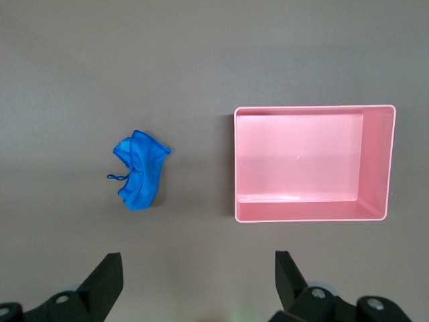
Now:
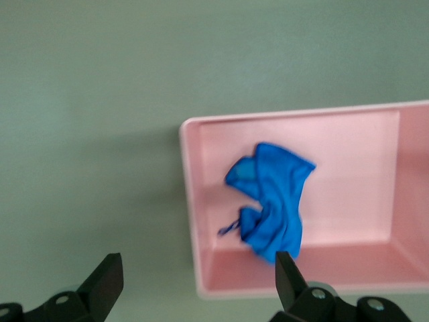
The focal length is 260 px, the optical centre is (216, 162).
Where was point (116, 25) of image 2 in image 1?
[188, 49]
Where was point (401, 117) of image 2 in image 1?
[364, 116]
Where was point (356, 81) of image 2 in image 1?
[337, 93]
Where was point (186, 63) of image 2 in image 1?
[231, 75]
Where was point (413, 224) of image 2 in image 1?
[370, 185]
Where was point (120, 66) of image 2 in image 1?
[189, 74]
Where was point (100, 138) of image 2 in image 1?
[169, 120]
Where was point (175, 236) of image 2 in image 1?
[213, 192]
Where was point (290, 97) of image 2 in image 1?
[295, 101]
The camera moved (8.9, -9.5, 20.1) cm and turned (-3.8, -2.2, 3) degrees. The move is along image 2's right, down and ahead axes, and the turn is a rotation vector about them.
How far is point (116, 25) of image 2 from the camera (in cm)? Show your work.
Match in image 1: (188, 49)
Lens distortion: small
Corrected for the turn = (188, 49) rotated by (3.8, 2.2, -3) degrees = (191, 30)
Parallax in x = 191 - 116 = 75 px
Pixels from centre = 191 - 216 = -25 px
Depth = (focal length × move right - pixels from centre × move ahead) / parallax = (260 × 8.9 - (-25) × 20.1) / 75 = (2314 - (-502.5)) / 75 = 2816.5 / 75 = 37.6 cm
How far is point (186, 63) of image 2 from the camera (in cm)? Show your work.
Match in image 1: (231, 75)
Lens distortion: small
Corrected for the turn = (231, 75) rotated by (3.8, 2.2, -3) degrees = (236, 54)
Parallax in x = 236 - 186 = 50 px
Pixels from centre = 236 - 216 = 20 px
Depth = (focal length × move right - pixels from centre × move ahead) / parallax = (260 × 8.9 - 20 × 20.1) / 50 = (2314 - 402) / 50 = 1912 / 50 = 38.2 cm
